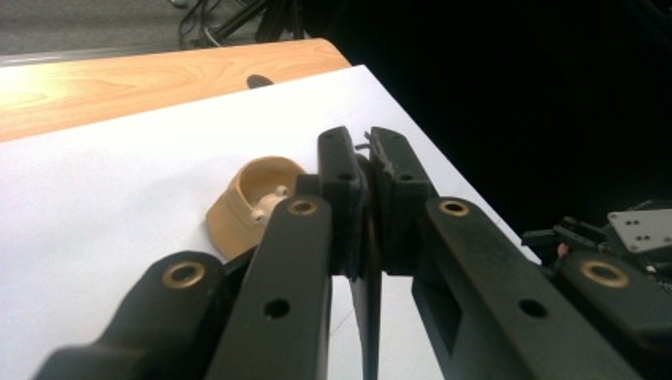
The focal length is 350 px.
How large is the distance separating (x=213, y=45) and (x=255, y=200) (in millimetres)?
1345

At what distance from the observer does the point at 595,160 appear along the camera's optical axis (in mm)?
1063

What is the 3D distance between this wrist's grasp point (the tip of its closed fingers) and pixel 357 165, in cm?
1.0

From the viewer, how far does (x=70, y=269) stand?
255 millimetres

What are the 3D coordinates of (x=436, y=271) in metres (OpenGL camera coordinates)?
(0.023, -0.019, -0.080)

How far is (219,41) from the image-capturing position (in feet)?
4.756

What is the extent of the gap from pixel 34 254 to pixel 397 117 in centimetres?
54.0

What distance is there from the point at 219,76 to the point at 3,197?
289mm

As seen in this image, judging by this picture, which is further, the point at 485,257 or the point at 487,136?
the point at 487,136

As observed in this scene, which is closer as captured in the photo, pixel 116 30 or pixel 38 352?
pixel 38 352

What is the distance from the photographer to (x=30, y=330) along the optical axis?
226 millimetres

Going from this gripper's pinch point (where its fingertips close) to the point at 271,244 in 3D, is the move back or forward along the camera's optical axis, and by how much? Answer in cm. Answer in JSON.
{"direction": "back", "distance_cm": 3.8}

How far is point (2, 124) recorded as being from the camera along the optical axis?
302 millimetres

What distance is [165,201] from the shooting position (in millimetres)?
322

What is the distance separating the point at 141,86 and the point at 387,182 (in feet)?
1.349

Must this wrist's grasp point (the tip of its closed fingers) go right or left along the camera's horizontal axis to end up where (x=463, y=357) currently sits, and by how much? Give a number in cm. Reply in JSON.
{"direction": "right", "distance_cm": 1.9}

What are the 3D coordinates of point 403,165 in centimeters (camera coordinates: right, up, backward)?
(1.8, 0.7, -9.4)

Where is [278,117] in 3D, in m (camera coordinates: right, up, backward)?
(-0.078, 0.098, -0.465)

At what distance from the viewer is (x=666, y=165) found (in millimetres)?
983

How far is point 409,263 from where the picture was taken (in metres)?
0.092

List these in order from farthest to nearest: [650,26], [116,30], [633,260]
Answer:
[116,30]
[650,26]
[633,260]

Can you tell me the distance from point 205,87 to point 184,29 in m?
1.196

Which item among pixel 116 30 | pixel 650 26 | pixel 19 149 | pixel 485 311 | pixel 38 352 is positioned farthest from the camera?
pixel 116 30

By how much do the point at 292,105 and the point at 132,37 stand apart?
1126 mm

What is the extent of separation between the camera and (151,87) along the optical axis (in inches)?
16.02

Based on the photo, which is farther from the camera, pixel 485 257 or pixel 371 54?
pixel 371 54

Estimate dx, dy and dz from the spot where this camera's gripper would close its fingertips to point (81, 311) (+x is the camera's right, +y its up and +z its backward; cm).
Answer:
(-18.8, -9.2, -13.7)
